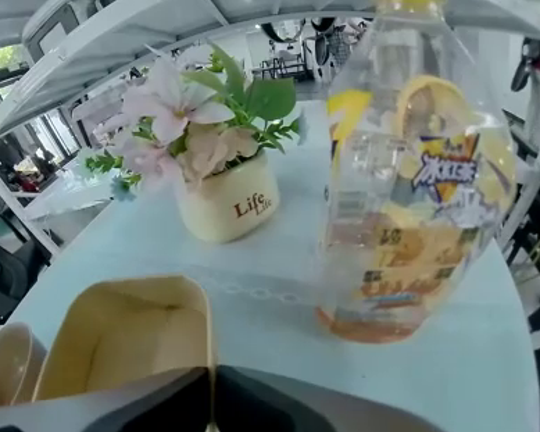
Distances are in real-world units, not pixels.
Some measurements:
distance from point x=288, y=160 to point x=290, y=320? Best guess: 30.0 centimetres.
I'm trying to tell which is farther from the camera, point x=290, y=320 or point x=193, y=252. Point x=193, y=252.
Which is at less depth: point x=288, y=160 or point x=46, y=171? The closer one is point x=288, y=160.
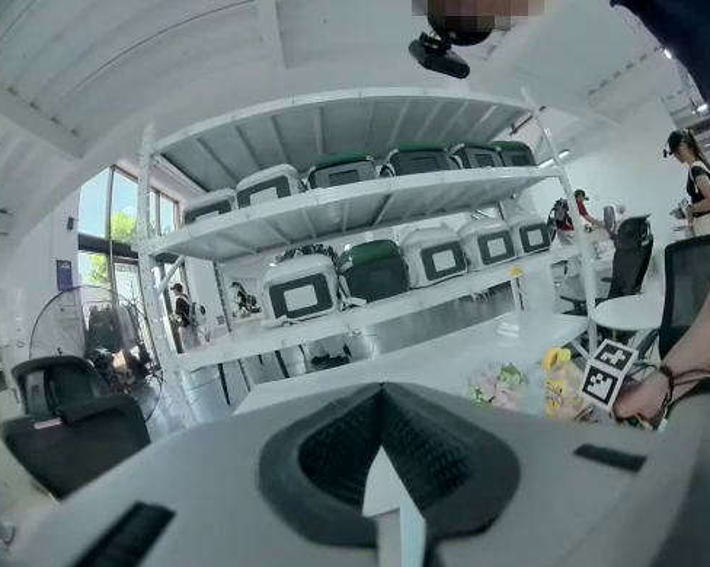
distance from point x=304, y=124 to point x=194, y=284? Best guess: 525.0 centimetres.
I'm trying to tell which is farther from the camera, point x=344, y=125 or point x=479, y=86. Point x=479, y=86.
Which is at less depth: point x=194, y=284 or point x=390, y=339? The closer one is point x=390, y=339.
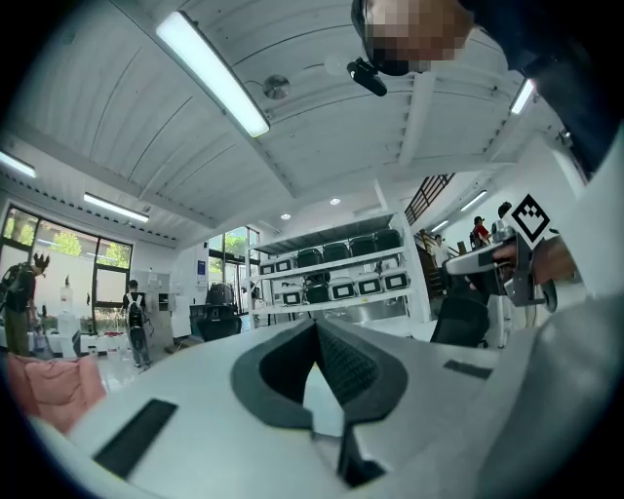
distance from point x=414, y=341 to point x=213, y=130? Best guess: 199.9 centimetres.
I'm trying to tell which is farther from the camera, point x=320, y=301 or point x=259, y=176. Point x=259, y=176.
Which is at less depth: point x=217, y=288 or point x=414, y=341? The closer one is point x=414, y=341.
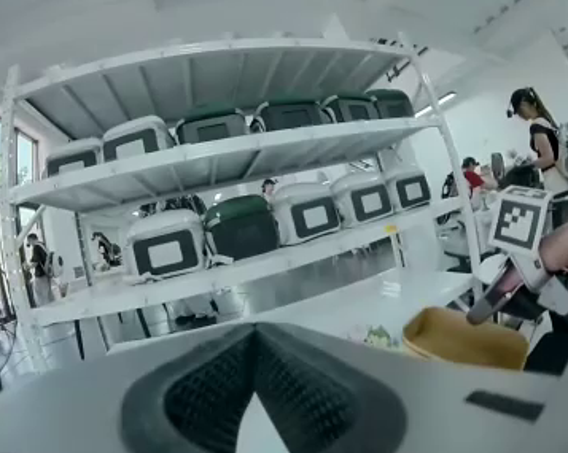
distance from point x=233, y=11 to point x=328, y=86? Best guess: 92.4 centimetres.
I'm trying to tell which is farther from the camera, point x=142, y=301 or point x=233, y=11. Point x=233, y=11.
